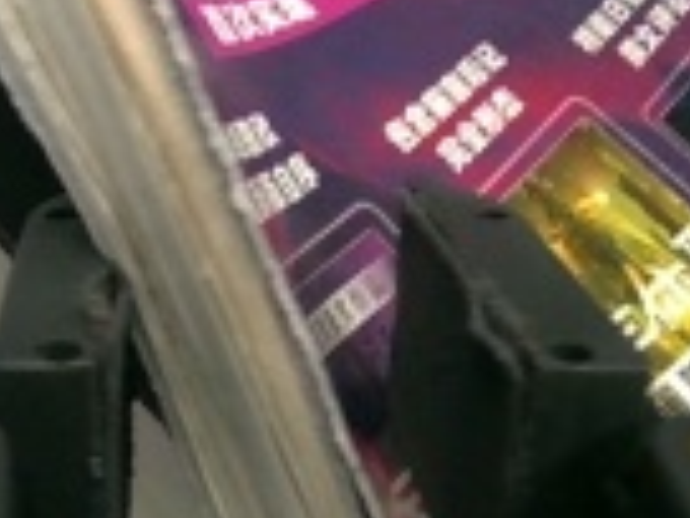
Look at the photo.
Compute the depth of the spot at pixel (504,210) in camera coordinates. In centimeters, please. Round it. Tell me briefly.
The spot at pixel (504,210) appears at a camera distance of 10 cm.

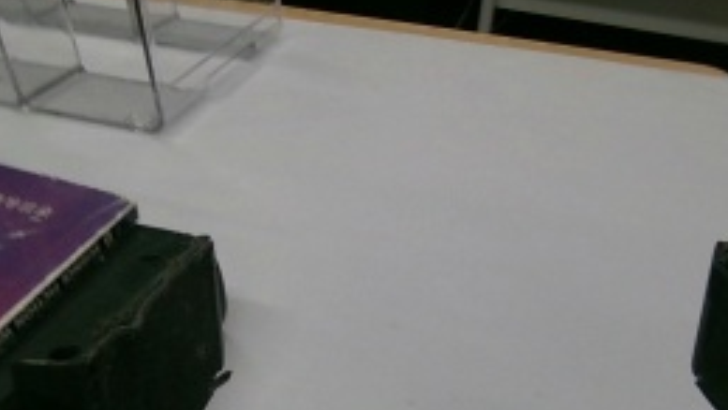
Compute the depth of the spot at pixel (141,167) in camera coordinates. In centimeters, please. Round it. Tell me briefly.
The spot at pixel (141,167) appears at a camera distance of 28 cm.

